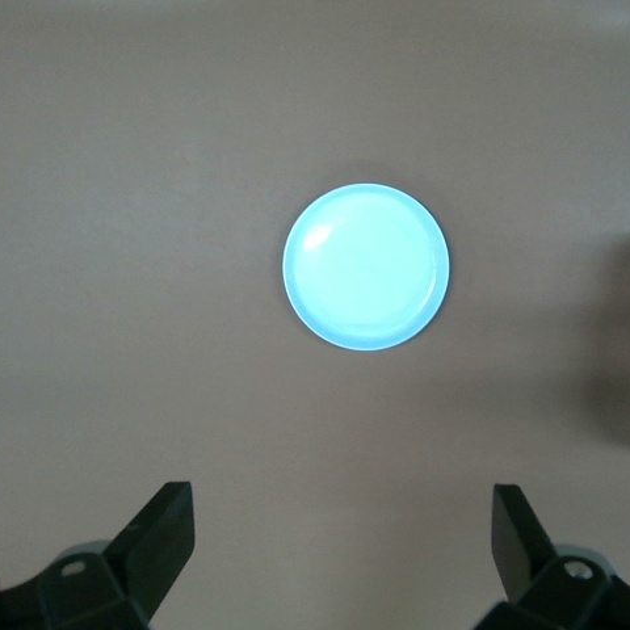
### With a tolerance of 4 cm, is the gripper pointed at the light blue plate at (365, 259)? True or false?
false

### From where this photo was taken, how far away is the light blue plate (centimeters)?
58.2 cm

